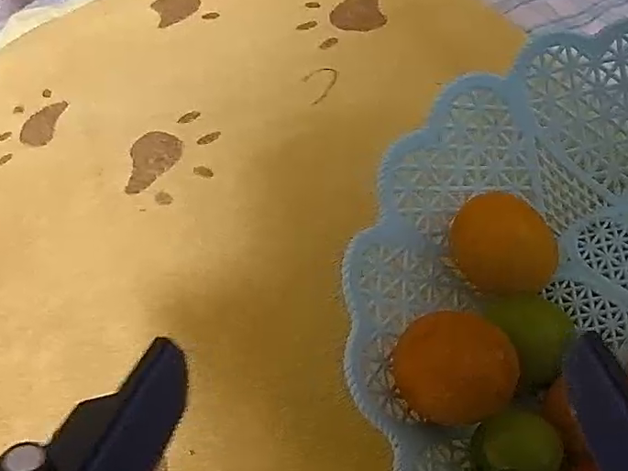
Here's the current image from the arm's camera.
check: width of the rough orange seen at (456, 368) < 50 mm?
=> Yes.
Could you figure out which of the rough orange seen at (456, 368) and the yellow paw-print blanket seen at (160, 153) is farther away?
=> The yellow paw-print blanket.
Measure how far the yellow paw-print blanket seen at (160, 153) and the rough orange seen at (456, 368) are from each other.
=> 8.1 in.
